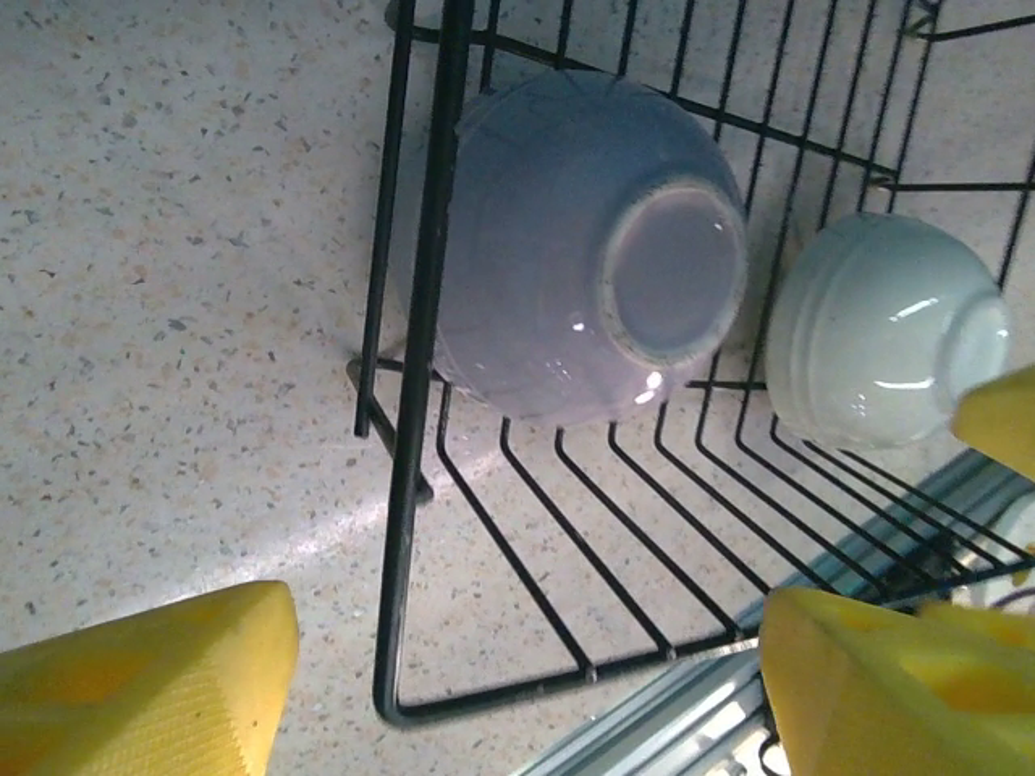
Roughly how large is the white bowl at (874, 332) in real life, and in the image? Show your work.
Real size ≈ 10.2 cm
Edge pixels: (875, 447), (904, 216)
Size in the image = sqrt((904 - 875)^2 + (447 - 216)^2) = 233 px
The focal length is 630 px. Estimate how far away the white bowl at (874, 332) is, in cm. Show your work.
Depth = focal length * real size / size in the image = 630 * 10.2 / 233 = 27.6 cm
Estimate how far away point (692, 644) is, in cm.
16.3
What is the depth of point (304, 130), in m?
0.197
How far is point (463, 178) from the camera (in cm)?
17.0
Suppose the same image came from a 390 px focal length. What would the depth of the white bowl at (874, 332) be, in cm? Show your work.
Depth = focal length * real size / size in the image = 390 * 10.2 / 233 = 17.1 cm
